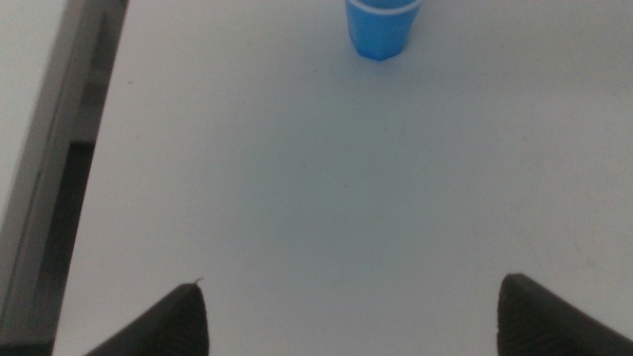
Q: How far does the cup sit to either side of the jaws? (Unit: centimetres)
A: Roughly 2.9 cm to the right.
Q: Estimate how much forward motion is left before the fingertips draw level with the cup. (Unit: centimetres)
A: It's 26.8 cm.
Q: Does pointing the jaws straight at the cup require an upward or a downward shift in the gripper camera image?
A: It has to go up to point at the cup.
